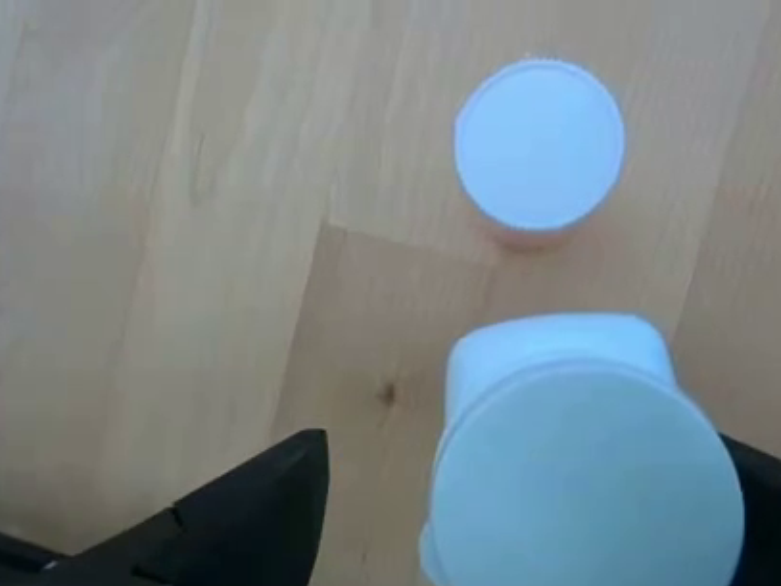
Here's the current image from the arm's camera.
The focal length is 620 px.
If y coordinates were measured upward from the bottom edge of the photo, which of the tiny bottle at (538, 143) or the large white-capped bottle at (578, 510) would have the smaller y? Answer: the large white-capped bottle
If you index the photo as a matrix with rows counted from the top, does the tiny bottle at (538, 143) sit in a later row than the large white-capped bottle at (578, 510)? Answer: no
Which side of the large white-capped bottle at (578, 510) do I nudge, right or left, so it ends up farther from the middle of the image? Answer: left
